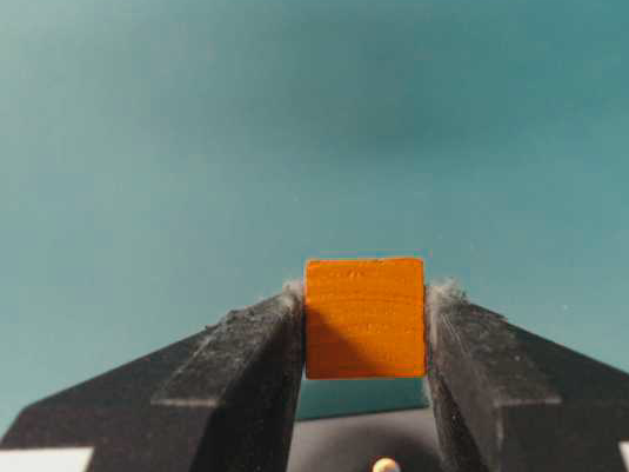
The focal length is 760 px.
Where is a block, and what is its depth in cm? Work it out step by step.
Location: (366, 318)
Opposite edges: (305, 320), (425, 317)
Apparent size = sqrt((425 - 305)^2 + (320 - 317)^2) = 120 px
Physical size: about 2.2 cm
Distance from the camera = focal length * physical size / apparent size = 760 * 2.2 / 120 = 13.9 cm
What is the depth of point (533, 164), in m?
0.33
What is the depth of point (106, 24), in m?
0.34
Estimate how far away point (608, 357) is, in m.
0.33
